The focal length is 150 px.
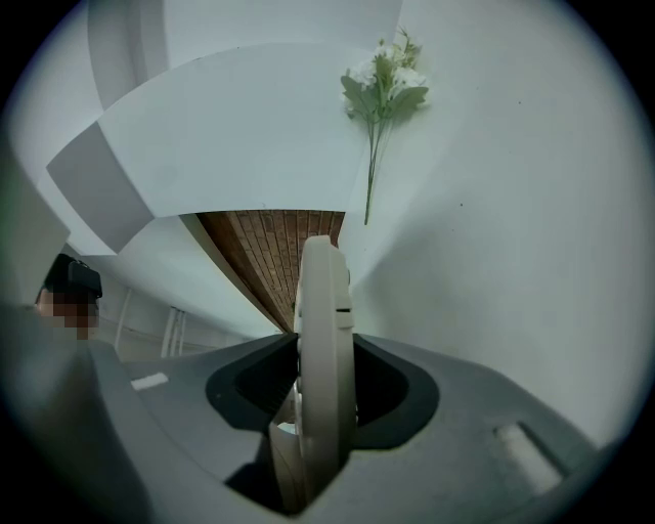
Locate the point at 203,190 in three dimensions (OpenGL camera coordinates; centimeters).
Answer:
(-36.3, 20.0, -35.7)

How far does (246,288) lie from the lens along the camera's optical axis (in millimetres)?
1313

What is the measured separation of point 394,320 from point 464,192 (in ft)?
0.653

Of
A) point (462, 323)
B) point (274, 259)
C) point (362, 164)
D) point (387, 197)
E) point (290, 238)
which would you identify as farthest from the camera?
point (274, 259)

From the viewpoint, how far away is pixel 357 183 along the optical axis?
1.221 ft

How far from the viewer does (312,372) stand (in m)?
0.072

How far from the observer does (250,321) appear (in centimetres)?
213.3

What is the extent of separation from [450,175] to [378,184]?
166mm

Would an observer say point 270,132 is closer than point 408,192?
No

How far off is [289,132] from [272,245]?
0.737m

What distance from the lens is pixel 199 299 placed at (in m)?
1.311

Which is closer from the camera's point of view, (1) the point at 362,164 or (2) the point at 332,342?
(2) the point at 332,342

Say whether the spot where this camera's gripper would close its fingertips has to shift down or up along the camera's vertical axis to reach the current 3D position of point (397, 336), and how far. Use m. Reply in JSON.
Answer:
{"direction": "down", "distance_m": 0.067}

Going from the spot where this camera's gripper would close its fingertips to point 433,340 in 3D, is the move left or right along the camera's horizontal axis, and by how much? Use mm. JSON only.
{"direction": "right", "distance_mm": 128}

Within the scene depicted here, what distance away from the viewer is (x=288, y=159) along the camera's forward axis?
0.325 m

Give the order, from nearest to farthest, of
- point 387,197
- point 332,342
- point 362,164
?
point 332,342 < point 387,197 < point 362,164

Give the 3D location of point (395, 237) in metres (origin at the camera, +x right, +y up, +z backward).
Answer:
(0.106, 0.033, -0.225)

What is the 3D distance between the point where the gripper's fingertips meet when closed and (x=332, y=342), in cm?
3.1

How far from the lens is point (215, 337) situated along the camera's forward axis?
2.954 m

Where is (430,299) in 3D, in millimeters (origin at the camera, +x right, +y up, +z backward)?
(118, -46, -154)

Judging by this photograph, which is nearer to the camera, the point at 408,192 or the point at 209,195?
the point at 408,192

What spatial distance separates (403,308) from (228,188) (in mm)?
502

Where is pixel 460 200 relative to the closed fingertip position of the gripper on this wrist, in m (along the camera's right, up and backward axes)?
(0.130, 0.108, -0.005)

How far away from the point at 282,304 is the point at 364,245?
1.912 meters

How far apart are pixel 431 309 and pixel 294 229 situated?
782 mm

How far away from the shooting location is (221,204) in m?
0.410

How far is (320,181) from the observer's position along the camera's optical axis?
38.8 centimetres
